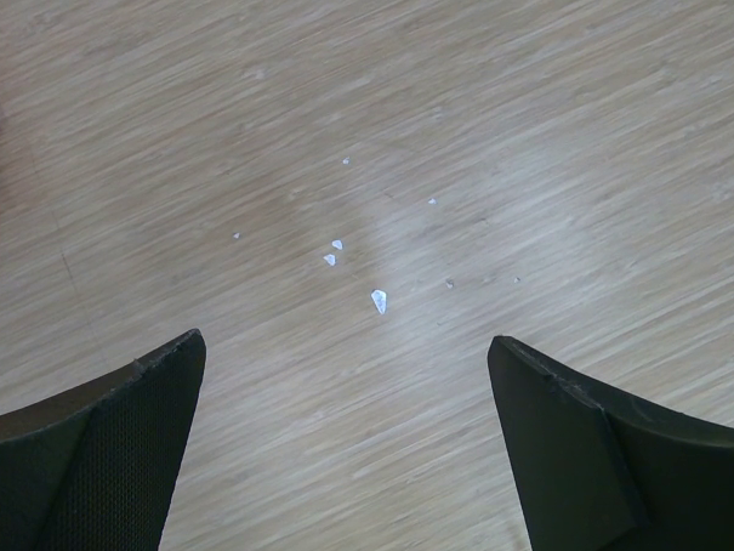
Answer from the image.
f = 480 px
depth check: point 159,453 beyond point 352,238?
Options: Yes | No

No

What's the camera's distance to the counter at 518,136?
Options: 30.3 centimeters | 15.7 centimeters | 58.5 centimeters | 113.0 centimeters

30.3 centimeters

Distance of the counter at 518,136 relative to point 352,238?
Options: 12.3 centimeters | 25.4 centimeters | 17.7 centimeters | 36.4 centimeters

12.3 centimeters

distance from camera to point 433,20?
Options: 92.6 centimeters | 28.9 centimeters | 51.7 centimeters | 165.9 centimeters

28.9 centimeters

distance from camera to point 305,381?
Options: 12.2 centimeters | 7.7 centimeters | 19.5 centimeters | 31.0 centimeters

31.0 centimeters

